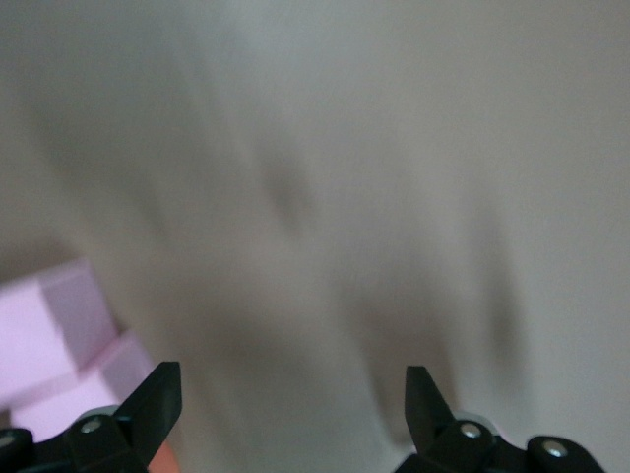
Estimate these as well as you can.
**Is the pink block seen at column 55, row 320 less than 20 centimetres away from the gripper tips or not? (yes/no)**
Yes.

